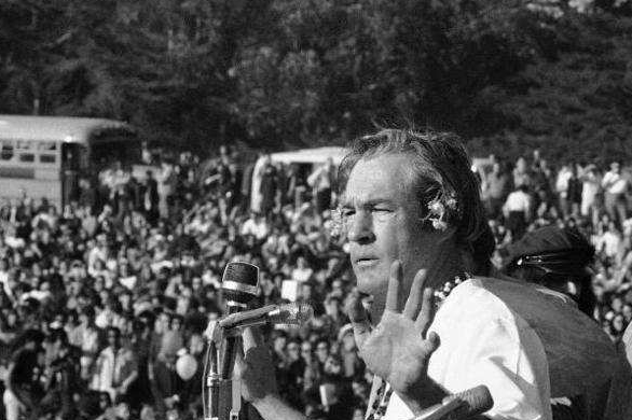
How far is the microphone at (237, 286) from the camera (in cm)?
661.3
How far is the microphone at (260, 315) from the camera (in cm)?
622.0
